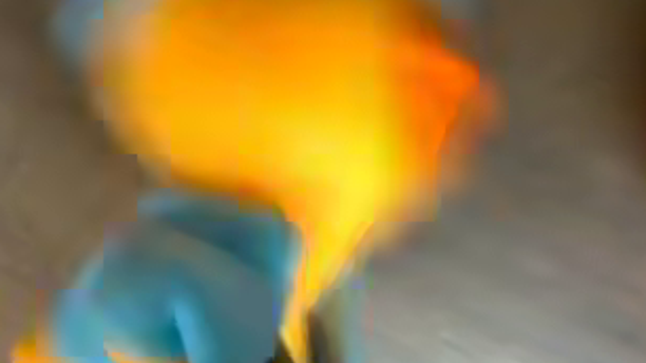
[request] What's the distance from my viewpoint to point (615, 79)?
Options: 0.074 m | 0.155 m
[reply] 0.155 m
[request] Point (484, 34) and point (115, 176): distance?
Options: 0.086 m | 0.344 m | 0.172 m | 0.688 m
[reply] 0.086 m
[request] point (484, 34) or point (463, 347) nearer to camera
Options: point (463, 347) | point (484, 34)
[reply] point (484, 34)
[request] Along the viewing direction, how far away is point (435, 330)?
Options: 0.173 m | 0.097 m | 0.310 m
[reply] 0.173 m
[request] What is the distance between the camera and point (469, 155)?
Options: 0.112 m | 0.157 m
[reply] 0.157 m
[request] depth of point (640, 70)
Options: 0.155 m | 0.099 m
[reply] 0.155 m
